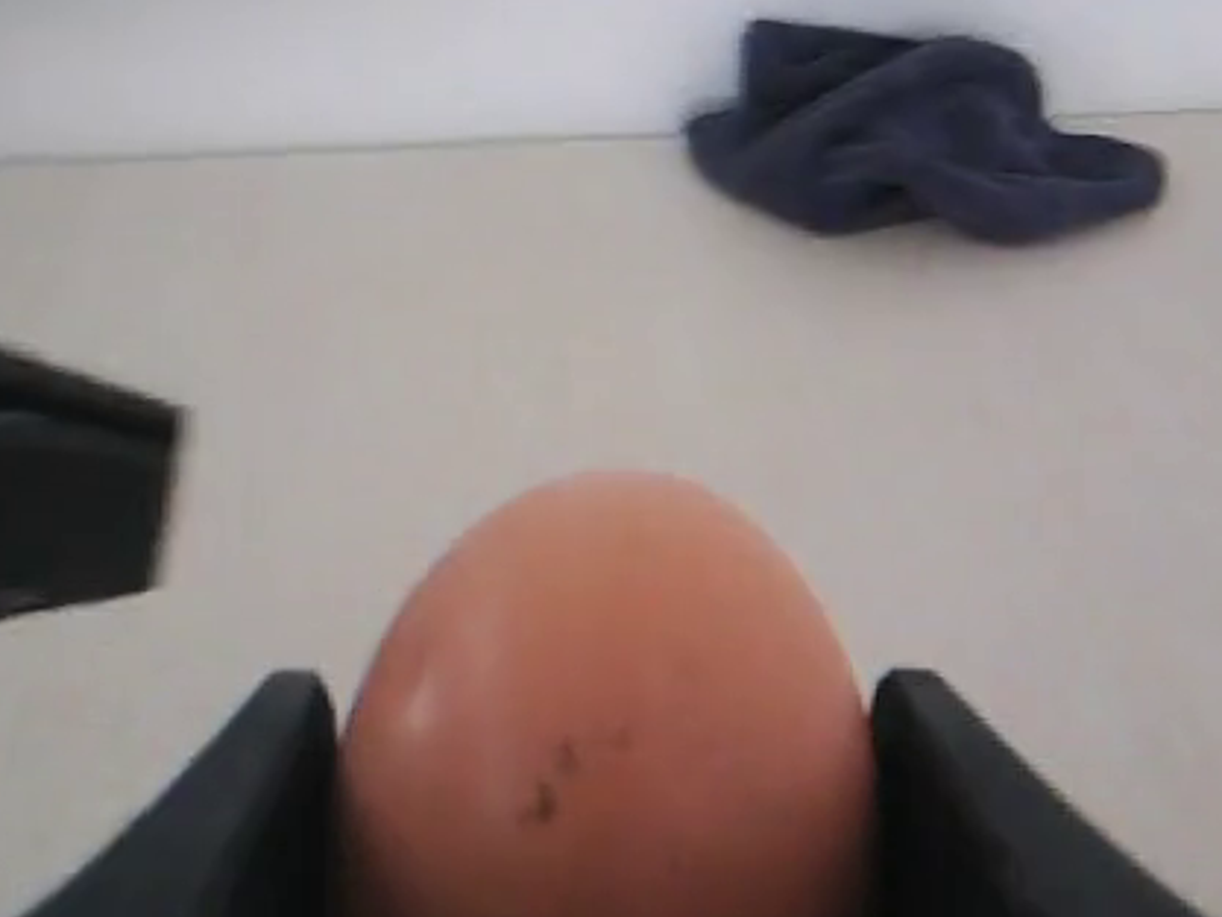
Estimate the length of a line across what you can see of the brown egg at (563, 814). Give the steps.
Physical size: about 3.8 cm
Edge pixels: (341, 814), (871, 814)
Size in pixels = 871 - 341 = 530 px
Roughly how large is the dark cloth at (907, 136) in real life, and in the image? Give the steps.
Physical size: about 21.5 cm
Edge pixels: (696, 118), (1155, 157)
Size in pixels = sqrt((1155 - 696)^2 + (157 - 118)^2) = 461 px
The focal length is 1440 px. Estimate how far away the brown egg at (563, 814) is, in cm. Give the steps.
Depth = focal length * physical size / size in pixels = 1440 * 3.8 / 530 = 10.3 cm
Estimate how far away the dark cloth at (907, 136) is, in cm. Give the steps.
Depth = focal length * physical size / size in pixels = 1440 * 21.5 / 461 = 67.2 cm
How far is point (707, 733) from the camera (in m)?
0.097
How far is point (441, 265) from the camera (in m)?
0.619
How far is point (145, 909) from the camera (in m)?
0.082
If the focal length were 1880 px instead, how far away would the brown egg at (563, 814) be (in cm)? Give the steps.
Depth = focal length * physical size / size in pixels = 1880 * 3.8 / 530 = 13.5 cm
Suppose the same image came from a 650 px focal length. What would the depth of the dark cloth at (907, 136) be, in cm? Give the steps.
Depth = focal length * physical size / size in pixels = 650 * 21.5 / 461 = 30.3 cm
